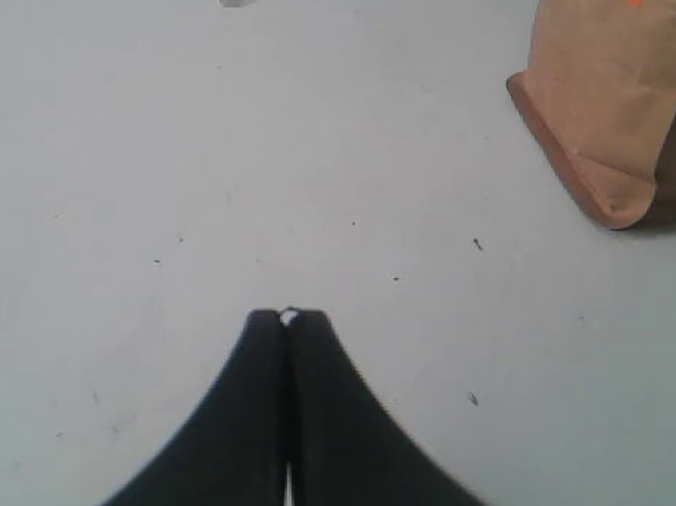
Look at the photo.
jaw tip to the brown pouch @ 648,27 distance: 21.9 centimetres
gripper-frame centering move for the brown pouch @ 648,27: right by 13.5 centimetres, then up by 2.6 centimetres
